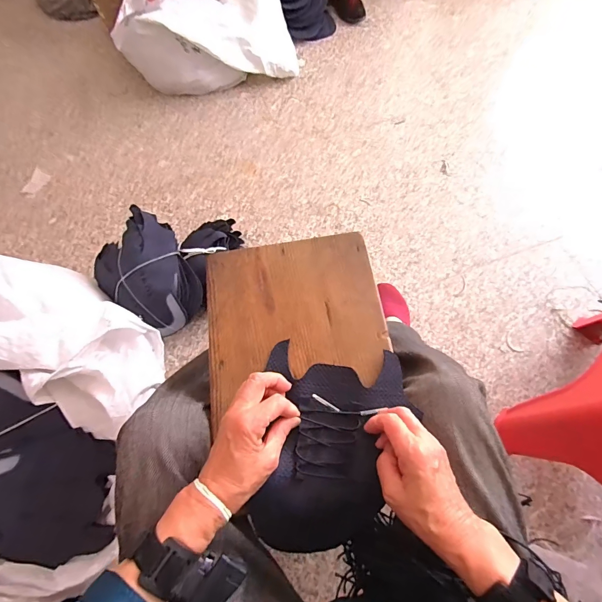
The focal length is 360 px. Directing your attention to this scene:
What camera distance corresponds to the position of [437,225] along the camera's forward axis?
38.60 inches

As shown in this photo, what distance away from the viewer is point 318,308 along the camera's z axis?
0.47 meters

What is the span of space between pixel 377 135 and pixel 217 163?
51.4 cm

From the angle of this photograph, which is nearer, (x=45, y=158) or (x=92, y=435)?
(x=92, y=435)

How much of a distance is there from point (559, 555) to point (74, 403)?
0.93m

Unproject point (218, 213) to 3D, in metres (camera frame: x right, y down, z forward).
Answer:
(-0.232, -0.256, 1.056)

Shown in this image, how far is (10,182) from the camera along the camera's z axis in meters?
1.13

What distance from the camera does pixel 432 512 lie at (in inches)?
11.82

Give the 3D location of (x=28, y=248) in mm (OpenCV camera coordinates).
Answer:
(-734, -146, 1040)

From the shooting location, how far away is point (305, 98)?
3.995 feet

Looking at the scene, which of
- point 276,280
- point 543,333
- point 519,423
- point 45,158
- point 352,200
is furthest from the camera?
point 45,158

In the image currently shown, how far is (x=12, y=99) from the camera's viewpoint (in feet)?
4.21

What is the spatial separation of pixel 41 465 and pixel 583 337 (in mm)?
1163

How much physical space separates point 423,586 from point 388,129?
116.3 cm

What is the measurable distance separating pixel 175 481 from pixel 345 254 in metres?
0.34

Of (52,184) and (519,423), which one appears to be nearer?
(519,423)

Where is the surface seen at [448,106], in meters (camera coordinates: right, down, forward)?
(0.503, -0.656, 1.158)

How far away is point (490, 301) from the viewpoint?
875 mm

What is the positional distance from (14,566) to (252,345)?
0.60 meters

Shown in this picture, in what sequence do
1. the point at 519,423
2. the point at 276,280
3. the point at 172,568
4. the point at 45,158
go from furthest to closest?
the point at 45,158 → the point at 519,423 → the point at 276,280 → the point at 172,568

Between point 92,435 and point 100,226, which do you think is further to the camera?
point 100,226

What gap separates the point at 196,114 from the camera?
47.84 inches

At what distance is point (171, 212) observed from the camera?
1065 mm
